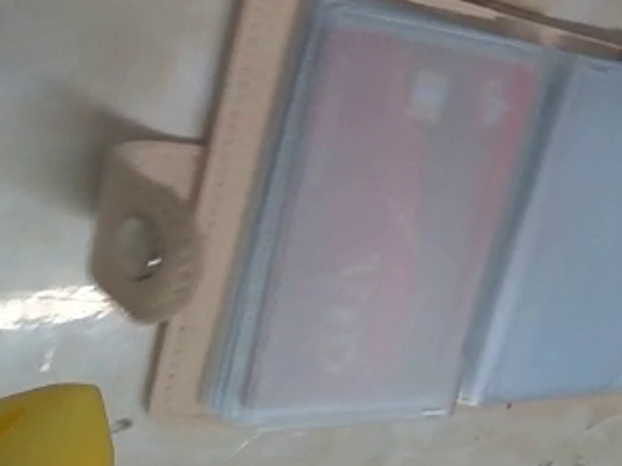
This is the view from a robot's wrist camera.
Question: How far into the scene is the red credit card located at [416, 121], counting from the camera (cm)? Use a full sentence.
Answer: The estimated depth of the red credit card located at [416, 121] from the camera is 17.6 cm.

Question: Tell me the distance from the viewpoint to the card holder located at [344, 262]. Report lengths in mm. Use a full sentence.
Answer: From the viewpoint of this photo, the card holder located at [344, 262] is 178 mm away.

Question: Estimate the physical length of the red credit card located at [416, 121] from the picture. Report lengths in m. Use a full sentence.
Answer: Tip to tip, the red credit card located at [416, 121] measures about 0.091 m.

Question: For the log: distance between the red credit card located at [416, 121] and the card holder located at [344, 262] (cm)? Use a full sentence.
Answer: The distance from the red credit card located at [416, 121] to the card holder located at [344, 262] is 3.5 cm.

